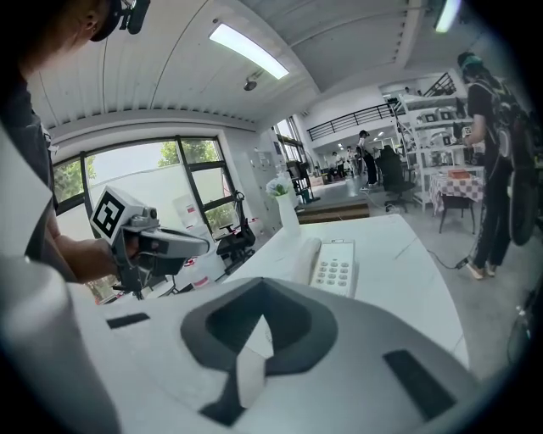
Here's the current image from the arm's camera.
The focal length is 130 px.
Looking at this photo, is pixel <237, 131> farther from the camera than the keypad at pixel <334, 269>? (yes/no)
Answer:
Yes
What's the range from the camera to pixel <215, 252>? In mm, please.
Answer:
From where the picture was taken, pixel <215, 252> is about 1805 mm away.
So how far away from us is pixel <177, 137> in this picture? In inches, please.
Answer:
The distance from the camera to pixel <177, 137> is 76.5 in.
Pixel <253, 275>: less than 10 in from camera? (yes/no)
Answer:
No
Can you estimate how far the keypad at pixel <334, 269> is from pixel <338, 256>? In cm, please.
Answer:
The distance from pixel <338, 256> to the keypad at pixel <334, 269> is 4.9 cm.
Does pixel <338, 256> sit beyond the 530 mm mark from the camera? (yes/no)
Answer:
No
